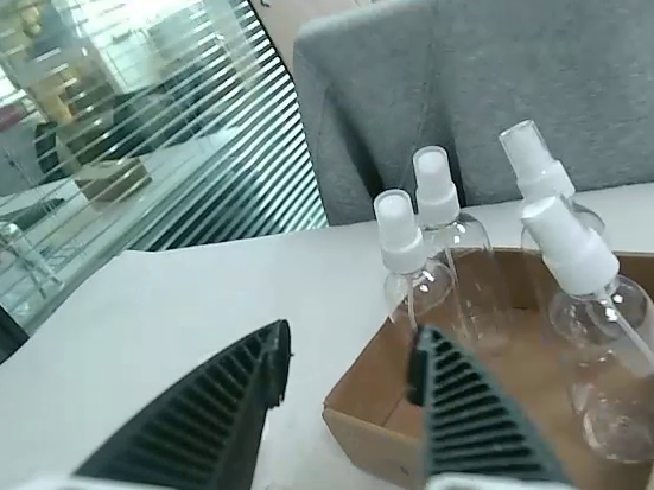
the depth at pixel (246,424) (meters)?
~0.101 m

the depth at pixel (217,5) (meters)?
~1.167 m

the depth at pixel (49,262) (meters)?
~0.828 m

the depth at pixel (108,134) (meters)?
~0.929 m

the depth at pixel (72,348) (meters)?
~0.645 m

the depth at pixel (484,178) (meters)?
~0.521 m

